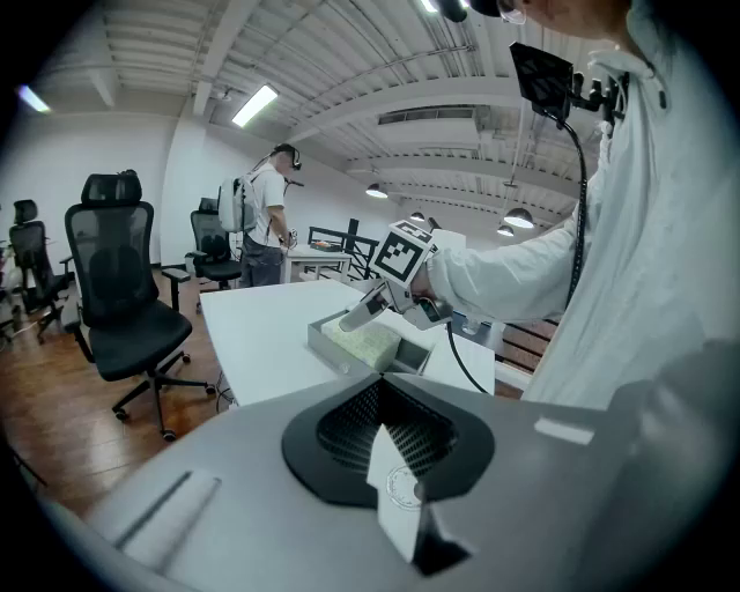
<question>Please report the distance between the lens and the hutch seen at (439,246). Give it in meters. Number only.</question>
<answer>Not visible.</answer>
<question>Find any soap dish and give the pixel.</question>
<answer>Soap dish not visible.</answer>
<question>Give the pixel coordinates of any box.</question>
<answer>(331,343)</answer>
